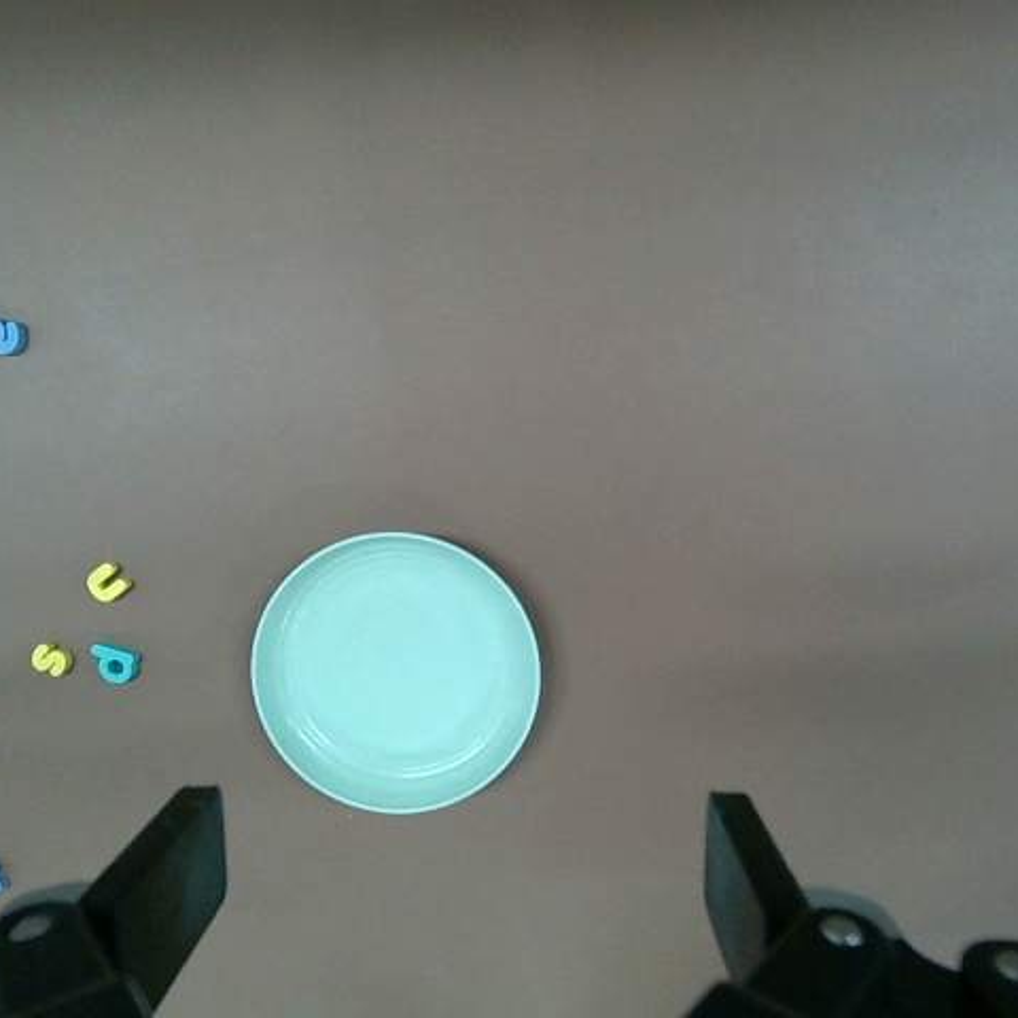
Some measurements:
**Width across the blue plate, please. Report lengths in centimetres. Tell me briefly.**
Roughly 19.8 cm.

